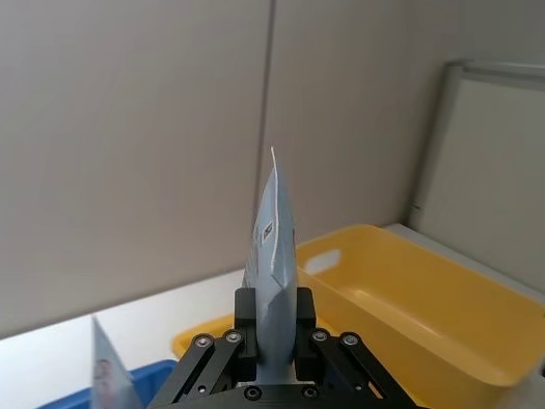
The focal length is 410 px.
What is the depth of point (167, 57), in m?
0.44
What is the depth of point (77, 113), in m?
0.41
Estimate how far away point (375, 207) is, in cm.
82.2
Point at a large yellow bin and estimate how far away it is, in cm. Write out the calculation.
Pixel: (456, 334)
Edge pixels: (336, 231), (516, 382)
Apparent size = √((516 − 336)² + (382 − 231)²) = 235 px
Physical size ≈ 28.8 cm
Depth = focal length × physical size / apparent size = 410 × 28.8 / 235 = 50.2 cm
